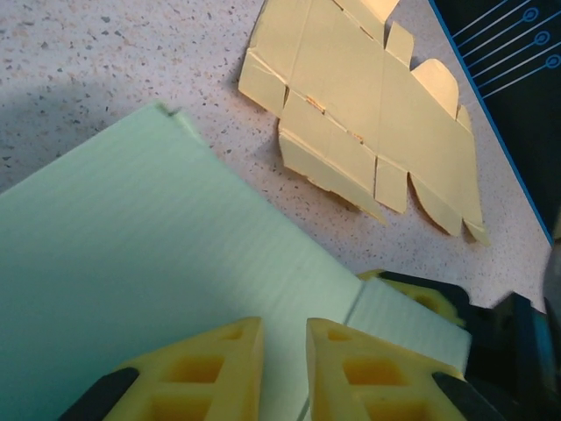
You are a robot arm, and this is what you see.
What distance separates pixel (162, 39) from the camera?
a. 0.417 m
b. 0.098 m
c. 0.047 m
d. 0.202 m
d
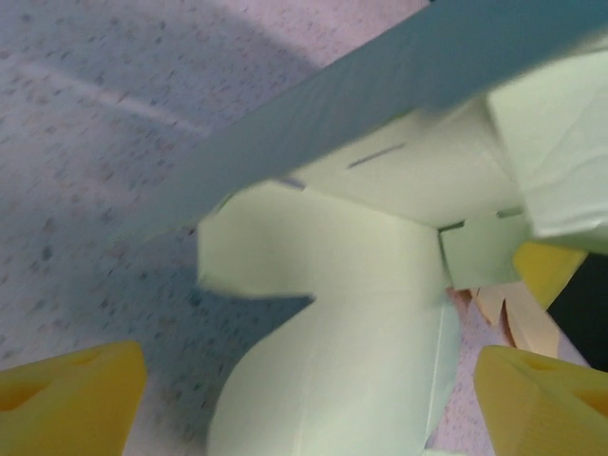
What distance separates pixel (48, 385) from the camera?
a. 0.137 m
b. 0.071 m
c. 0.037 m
b
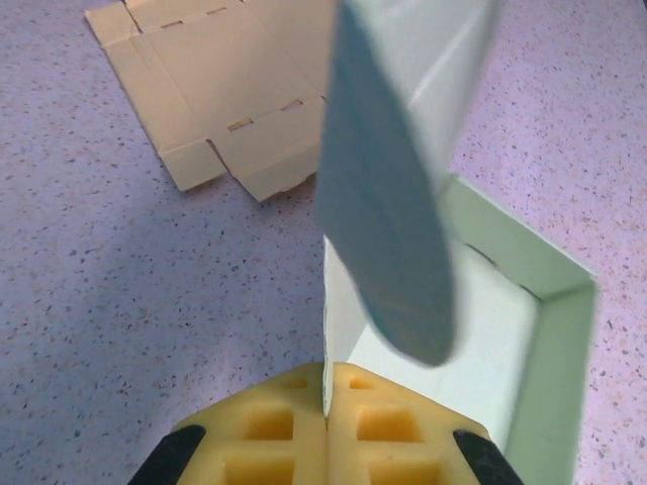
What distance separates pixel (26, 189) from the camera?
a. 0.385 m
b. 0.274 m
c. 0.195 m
b
